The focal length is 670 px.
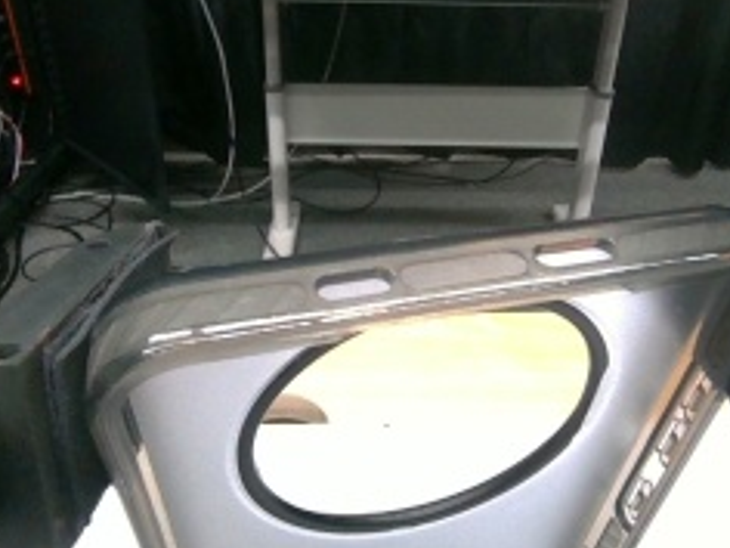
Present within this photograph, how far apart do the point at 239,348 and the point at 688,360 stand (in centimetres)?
5.8

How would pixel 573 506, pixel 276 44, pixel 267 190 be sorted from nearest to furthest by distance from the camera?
pixel 573 506 < pixel 276 44 < pixel 267 190

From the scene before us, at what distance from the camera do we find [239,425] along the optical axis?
0.080m

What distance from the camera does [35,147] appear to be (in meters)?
1.823

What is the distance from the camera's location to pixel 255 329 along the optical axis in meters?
0.070

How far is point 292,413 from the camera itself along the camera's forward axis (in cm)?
30.4

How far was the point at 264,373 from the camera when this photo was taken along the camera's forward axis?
77 mm

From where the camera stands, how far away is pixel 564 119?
5.190 ft

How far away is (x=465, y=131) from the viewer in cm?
159.8

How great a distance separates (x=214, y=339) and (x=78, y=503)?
0.028m

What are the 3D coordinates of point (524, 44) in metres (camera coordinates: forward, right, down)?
(1.587, 0.385, -0.554)

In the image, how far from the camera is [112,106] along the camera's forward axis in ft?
5.185

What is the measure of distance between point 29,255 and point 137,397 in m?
1.736

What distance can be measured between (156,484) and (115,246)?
0.032 m

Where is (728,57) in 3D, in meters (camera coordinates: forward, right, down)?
(1.841, 1.031, -0.614)

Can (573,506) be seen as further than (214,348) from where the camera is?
Yes

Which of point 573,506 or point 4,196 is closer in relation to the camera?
point 573,506
